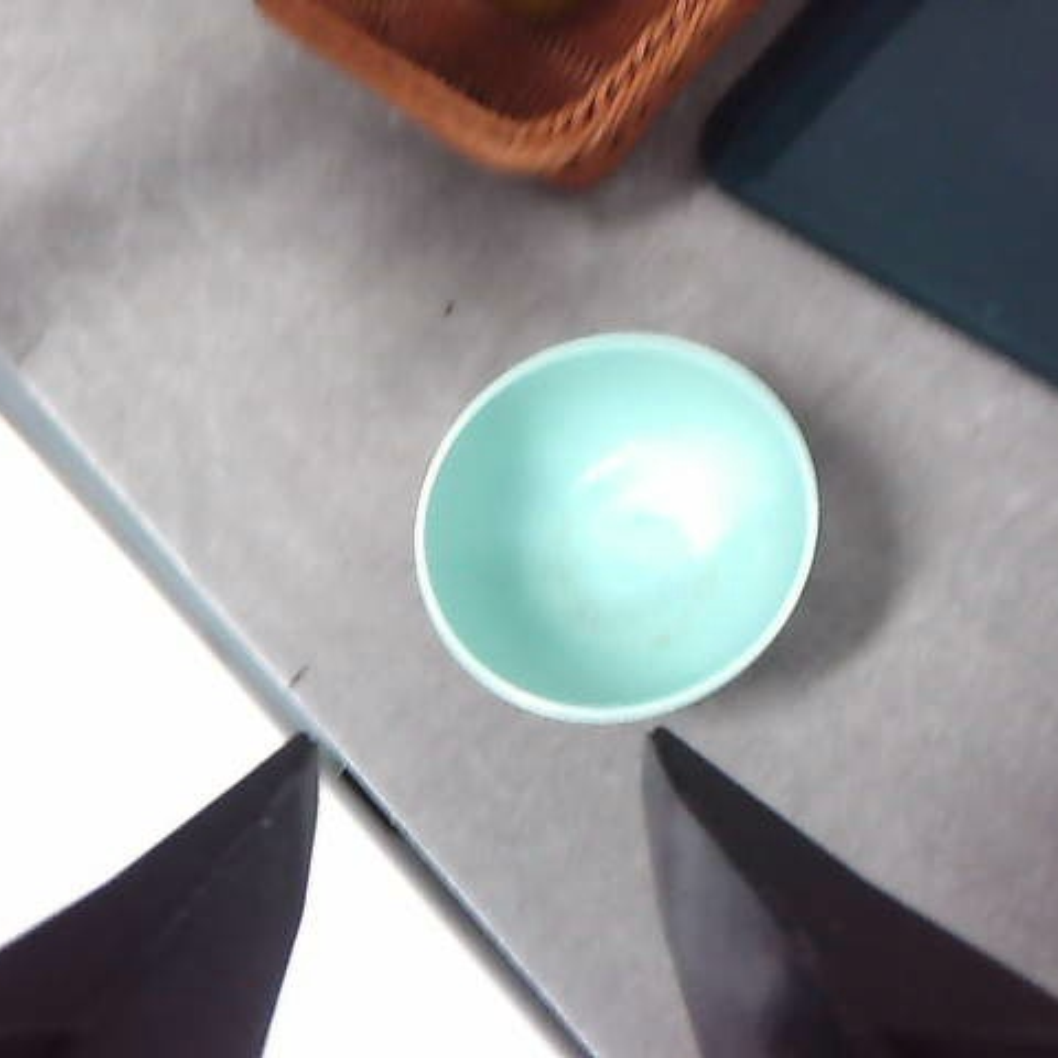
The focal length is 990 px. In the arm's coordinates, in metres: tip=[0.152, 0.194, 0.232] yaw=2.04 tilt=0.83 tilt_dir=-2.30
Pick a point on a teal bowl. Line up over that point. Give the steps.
Teal bowl: at (618, 519)
Where the gripper would land: (722, 865)
Error right in the picture: about -0.026 m
Error up in the picture: about 0.115 m
Picture right, in the arm's axes = (cos(yaw), sin(yaw)) = (cos(2.04), sin(2.04)) = (-0.452, 0.892)
Picture up, in the arm's axes = (-sin(yaw), cos(yaw)) = (-0.892, -0.452)
Move = error right * picture right + error up * picture up = -0.026 * (-0.452, 0.892) + 0.115 * (-0.892, -0.452) = (-0.091, -0.075) m
New position = tip + move = (0.152, 0.194) + (-0.091, -0.075) = (0.061, 0.119) m
Length of the move = sqrt((-0.091)^2 + (-0.075)^2) = 0.118 m
Lined up to begin with (within 0.02 m)? 0.118 >= 0.02, so no
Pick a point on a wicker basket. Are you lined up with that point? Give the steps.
Wicker basket: at (538, 98)
Where the gripper would land: (722, 865)
Error right in the picture: about -0.048 m
Error up in the picture: about 0.299 m
Picture right, in the arm's axes = (cos(yaw), sin(yaw)) = (cos(2.04), sin(2.04)) = (-0.452, 0.892)
Picture up, in the arm's axes = (-sin(yaw), cos(yaw)) = (-0.892, -0.452)
Move = error right * picture right + error up * picture up = -0.048 * (-0.452, 0.892) + 0.299 * (-0.892, -0.452) = (-0.245, -0.178) m
New position = tip + move = (0.152, 0.194) + (-0.245, -0.178) = (-0.093, 0.016) m
Length of the move = sqrt((-0.245)^2 + (-0.178)^2) = 0.303 m
Lined up (within 0.02 m)? 0.303 >= 0.02, so no
